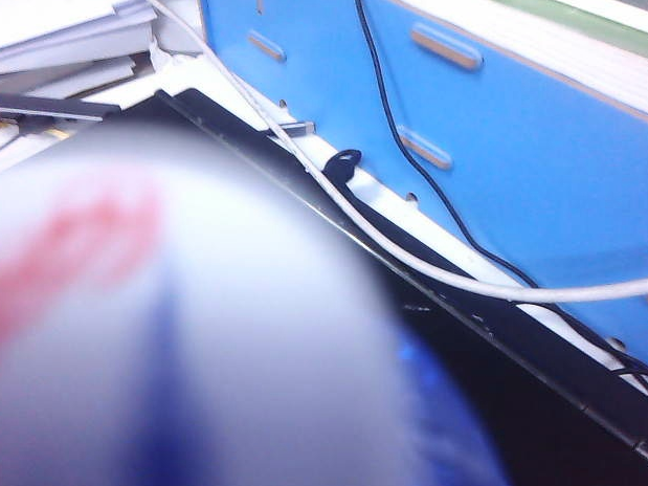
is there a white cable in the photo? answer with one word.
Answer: yes
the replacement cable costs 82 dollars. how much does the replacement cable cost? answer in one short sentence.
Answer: the replacement cable costs 82 dollars.
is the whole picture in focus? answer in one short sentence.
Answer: no, the object up close is very blurry while the background is clearer.
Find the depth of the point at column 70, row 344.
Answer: 0.218 m or so.
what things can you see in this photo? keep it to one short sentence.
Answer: there's a blurry white object with red and blue marks, a blue slotted panel, some cables, a black flat surface and a stack of papers.
